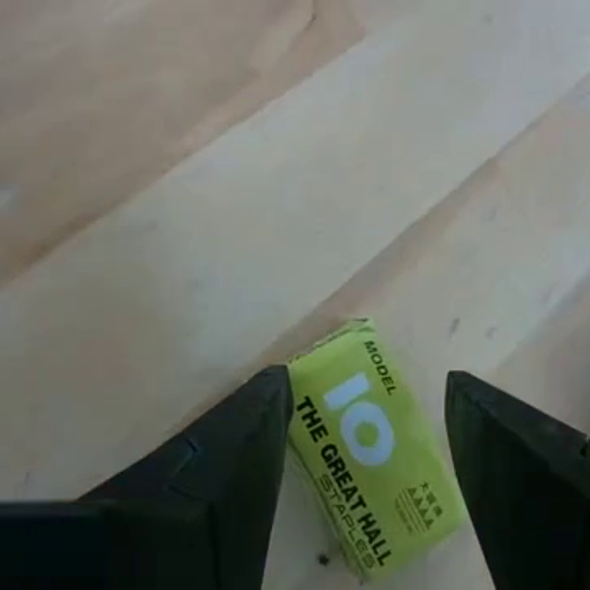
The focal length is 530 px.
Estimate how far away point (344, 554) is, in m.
0.118
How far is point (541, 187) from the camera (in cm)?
14.7
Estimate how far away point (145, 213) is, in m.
0.106
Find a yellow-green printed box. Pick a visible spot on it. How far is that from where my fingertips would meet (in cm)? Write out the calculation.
Where the fingertips would meet: pixel (367, 392), depth ~ 11.0 cm
Yellow-green printed box: pixel (372, 462), depth ~ 11.1 cm
Ahead = object depth - fingertip depth = 11.1 - 11.0 = 0.1 cm
Right of the fingertips ~ 0.1 cm
Down from the fingertips ~ 1.5 cm
Distance = sqrt(ahead**2 + right**2 + down**2) = sqrt(0.1**2 + 0.1**2 + 1.5**2) = 1.5 cm
